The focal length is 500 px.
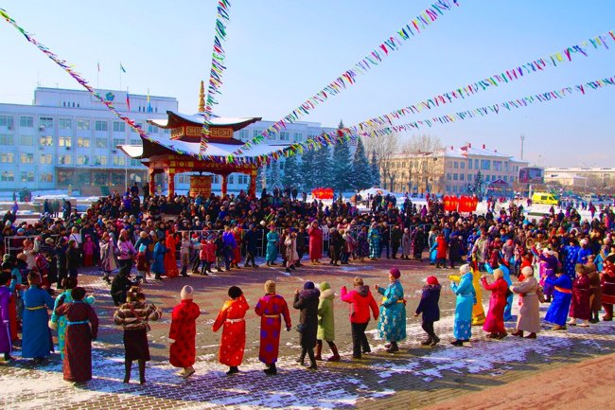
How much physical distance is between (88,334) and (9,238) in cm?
961

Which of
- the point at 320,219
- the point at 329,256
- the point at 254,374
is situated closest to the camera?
the point at 254,374

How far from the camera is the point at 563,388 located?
23.4 ft

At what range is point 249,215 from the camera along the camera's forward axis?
19.7 m

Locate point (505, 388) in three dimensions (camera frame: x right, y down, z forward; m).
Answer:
(2.78, 2.57, 7.06)

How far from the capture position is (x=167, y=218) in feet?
72.5

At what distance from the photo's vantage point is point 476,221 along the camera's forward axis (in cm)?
2217

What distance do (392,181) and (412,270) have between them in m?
63.4

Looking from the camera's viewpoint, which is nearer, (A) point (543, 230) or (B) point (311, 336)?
(B) point (311, 336)

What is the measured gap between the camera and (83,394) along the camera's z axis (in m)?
6.53

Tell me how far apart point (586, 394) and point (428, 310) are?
8.52 ft

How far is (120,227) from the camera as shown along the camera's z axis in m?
15.6

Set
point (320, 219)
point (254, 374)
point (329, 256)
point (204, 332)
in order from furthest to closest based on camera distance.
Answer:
point (320, 219) > point (329, 256) > point (204, 332) > point (254, 374)

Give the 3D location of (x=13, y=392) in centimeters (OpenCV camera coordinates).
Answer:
(-382, 244, 656)

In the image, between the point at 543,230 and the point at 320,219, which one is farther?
the point at 320,219

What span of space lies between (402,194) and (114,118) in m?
37.1

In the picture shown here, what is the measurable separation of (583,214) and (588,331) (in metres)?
34.4

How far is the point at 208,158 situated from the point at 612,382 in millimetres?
20027

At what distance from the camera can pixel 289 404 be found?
21.0 ft

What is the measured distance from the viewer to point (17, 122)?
194 ft

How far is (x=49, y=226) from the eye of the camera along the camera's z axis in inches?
634

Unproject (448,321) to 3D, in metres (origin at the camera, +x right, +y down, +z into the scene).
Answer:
(3.01, 2.49, 10.79)

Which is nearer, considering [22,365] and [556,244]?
[22,365]
